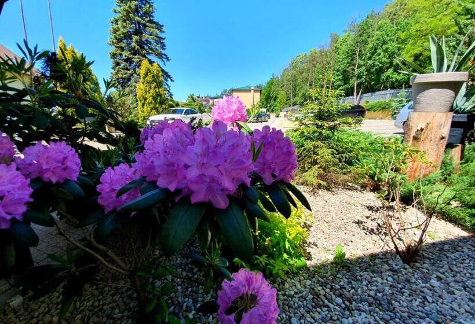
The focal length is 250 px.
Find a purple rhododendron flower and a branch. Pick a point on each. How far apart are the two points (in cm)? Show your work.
Purple rhododendron flower: pixel (218, 164), depth ≈ 43.9 cm
Branch: pixel (86, 249), depth ≈ 67.5 cm
Gap in the image plane ≈ 44.2 cm
Depth gap = 67.5 - 43.9 = 23.6 cm
Straight-line distance = sqrt(gap in the image plane^2 + depth gap^2) = sqrt(44.2^2 + 23.6^2) = 50.1 cm
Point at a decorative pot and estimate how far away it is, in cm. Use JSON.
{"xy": [437, 90], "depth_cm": 178.4}
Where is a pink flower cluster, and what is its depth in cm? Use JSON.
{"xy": [197, 161], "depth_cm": 44.0}
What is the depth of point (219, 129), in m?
0.472
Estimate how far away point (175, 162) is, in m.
0.448
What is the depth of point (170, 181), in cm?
45.6
